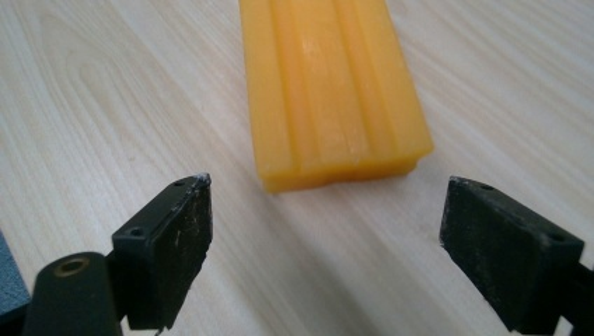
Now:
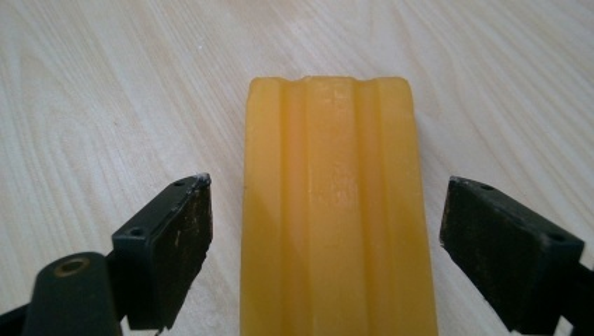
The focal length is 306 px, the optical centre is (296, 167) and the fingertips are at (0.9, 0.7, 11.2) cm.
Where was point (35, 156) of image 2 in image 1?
[59, 89]
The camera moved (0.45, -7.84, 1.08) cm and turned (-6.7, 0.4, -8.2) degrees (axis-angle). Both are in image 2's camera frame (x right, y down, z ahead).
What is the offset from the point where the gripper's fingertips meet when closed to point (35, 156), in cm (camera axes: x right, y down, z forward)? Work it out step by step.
In image 1: (59, 89)
Lens distortion: small
Corrected for the turn = (59, 89) rotated by (6.7, -0.4, 8.2) degrees = (62, 14)
Shift in y = 14 - 156 = -142 px
Pixels from centre = 14 - 167 = -153 px
Depth = (focal length * move down - pixels from centre * move ahead) / shift = (306 * (-7.84) - (-153) * 1.08) / (-142) = (-2399.04 - (-165.24)) / (-142) = -2233.8 / (-142) = 15.7 cm
Right of the camera = (x - centre x) * depth / focal length = (35 - 296) * 15.7 / 306 = -13.4 cm
Down from the camera = (y - centre y) * depth / focal length = (156 - 167) * 15.7 / 306 = -0.6 cm
From the fingertips = (right, down, depth) - fingertips = (-13.4, -0.6, 15.7) - (0.9, 0.7, 11.2) = (-14.3, -1.3, 4.5) cm
Between the fingers? no
